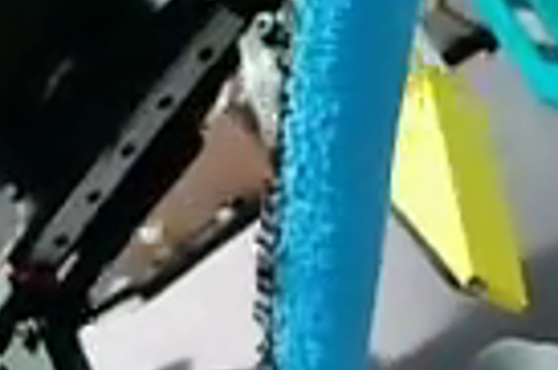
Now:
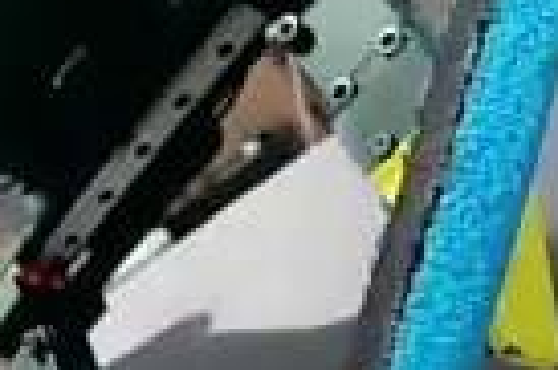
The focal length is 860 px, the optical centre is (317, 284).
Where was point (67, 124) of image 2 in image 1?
[56, 132]
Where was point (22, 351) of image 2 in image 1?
[15, 342]
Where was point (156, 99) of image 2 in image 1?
[141, 103]
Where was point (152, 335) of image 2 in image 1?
out of view
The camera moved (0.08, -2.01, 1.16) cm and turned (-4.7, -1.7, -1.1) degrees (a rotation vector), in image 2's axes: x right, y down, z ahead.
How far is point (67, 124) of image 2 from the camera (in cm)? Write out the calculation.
Match in image 1: (56, 132)
Lens distortion: too large to triangulate
Estimated depth: about 18.9 cm
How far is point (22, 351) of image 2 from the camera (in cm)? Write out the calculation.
Match in image 1: (15, 342)
Lens distortion: too large to triangulate
Estimated depth: about 19.7 cm
